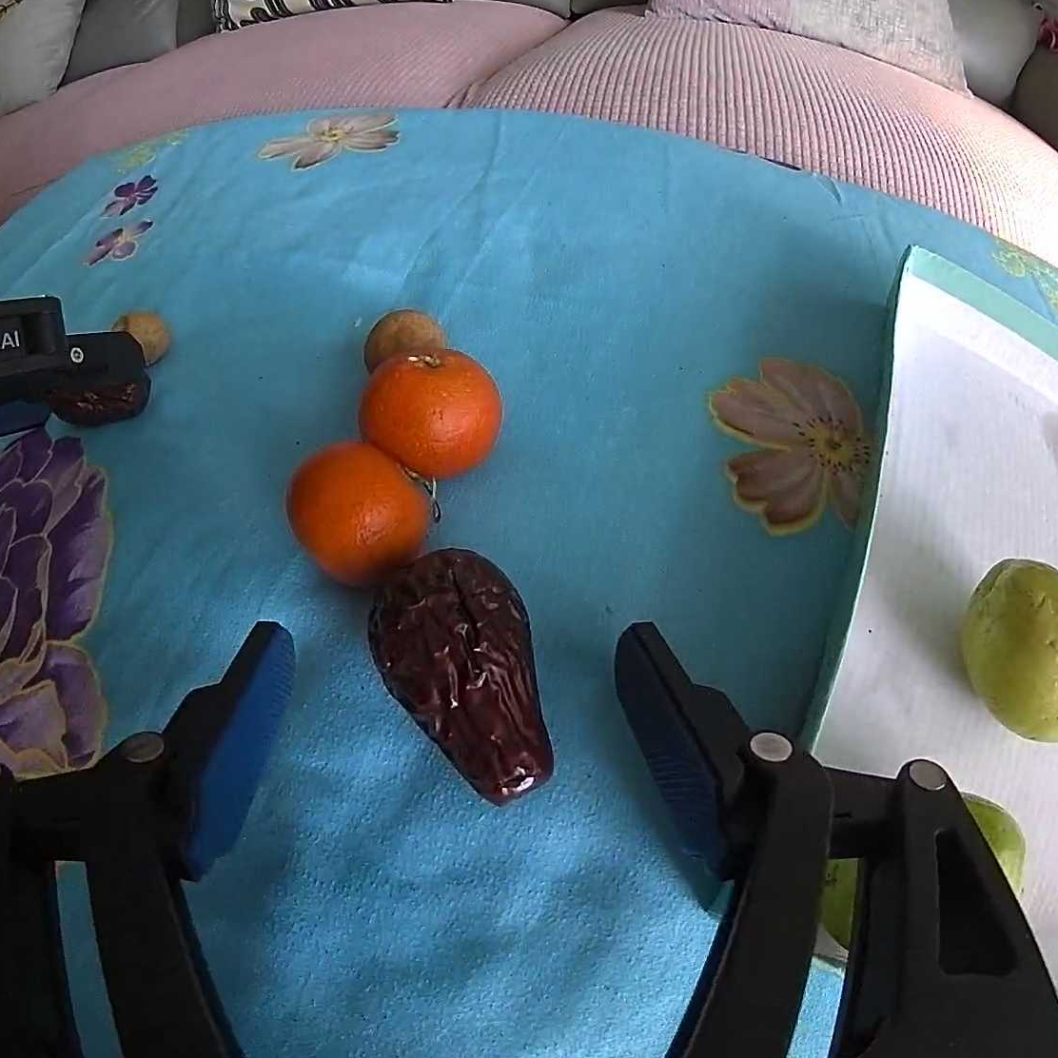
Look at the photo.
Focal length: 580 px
A gripper closing on the dark red-brown wrinkled fruit @ (x=450, y=636) needs an opening of about 2.9 cm.
The camera is separated from the dark red-brown wrinkled fruit @ (x=450, y=636) by 11.0 cm.
In this image, the depth of the small orange @ (x=360, y=516) is roughly 12.8 cm.
